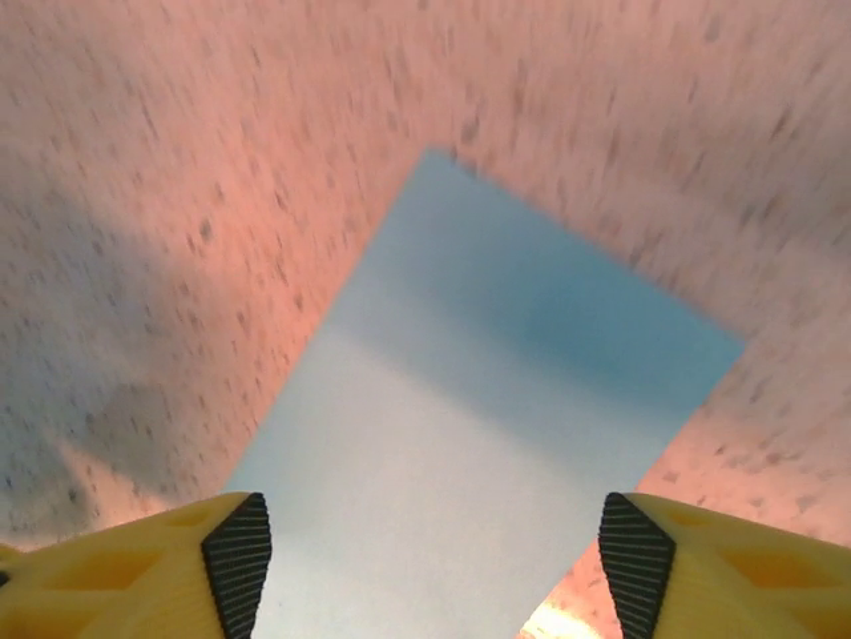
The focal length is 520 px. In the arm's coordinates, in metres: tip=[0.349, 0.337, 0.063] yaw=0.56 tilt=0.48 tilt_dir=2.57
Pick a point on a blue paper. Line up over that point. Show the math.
Blue paper: pixel (495, 378)
Spot straight below the gripper: (475, 445)
Error right in the picture ≈ 0.006 m
Error up in the picture ≈ 0.019 m
Picture right, in the arm's axes = (cos(yaw), sin(yaw)) = (cos(0.56), sin(0.56)) = (0.847, 0.531)
Picture up, in the arm's axes = (-sin(yaw), cos(yaw)) = (-0.531, 0.847)
Move = error right · picture right + error up · picture up = 0.006 · (0.847, 0.531) + 0.019 · (-0.531, 0.847) = (-0.005, 0.019) m
Goal = tip + move = (0.349, 0.337) + (-0.005, 0.019) = (0.344, 0.356) m
Length of the move = √((-0.005)² + 0.019²) = 0.01965 m
Already lined up (within 0.02 m)? 0.01965 < 0.02, so yes
